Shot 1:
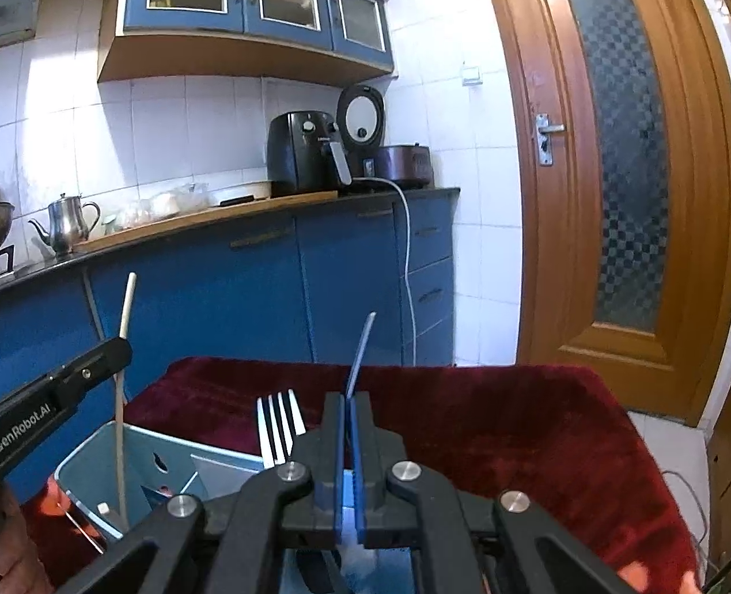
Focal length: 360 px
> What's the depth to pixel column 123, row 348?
16.8cm
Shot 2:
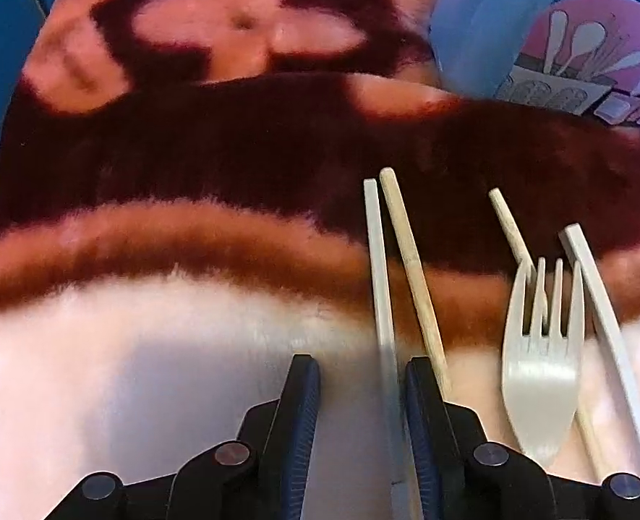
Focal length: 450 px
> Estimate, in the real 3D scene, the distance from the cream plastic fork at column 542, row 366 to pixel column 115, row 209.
14.3cm
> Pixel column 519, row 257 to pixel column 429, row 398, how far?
5.8cm
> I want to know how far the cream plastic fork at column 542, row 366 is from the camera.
11.7cm
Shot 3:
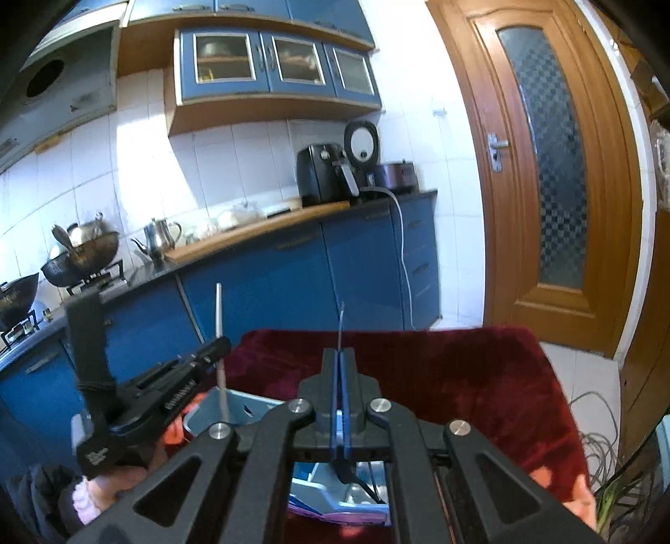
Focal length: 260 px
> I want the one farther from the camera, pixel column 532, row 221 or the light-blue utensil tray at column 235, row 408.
Pixel column 532, row 221
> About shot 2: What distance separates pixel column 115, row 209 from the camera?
13.7cm
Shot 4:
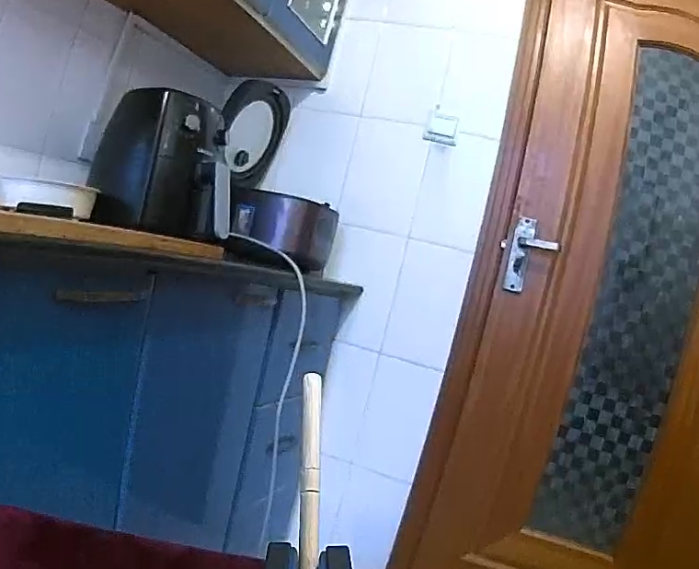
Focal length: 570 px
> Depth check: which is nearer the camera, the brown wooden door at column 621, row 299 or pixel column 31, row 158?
Pixel column 31, row 158
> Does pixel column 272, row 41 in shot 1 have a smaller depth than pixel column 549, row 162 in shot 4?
Yes
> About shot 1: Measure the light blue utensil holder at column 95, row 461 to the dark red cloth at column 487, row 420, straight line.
32.1cm
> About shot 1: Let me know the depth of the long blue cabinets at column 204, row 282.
62.9cm
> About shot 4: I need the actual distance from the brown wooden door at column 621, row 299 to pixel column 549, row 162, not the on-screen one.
36.2cm
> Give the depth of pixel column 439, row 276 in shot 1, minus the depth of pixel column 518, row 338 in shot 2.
120.4cm
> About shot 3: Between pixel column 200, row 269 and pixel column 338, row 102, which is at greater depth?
Pixel column 338, row 102
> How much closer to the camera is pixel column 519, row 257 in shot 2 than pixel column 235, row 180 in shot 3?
93.1cm
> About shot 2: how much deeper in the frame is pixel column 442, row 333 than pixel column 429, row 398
3.0cm
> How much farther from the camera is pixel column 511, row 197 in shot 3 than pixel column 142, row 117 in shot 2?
76.8cm
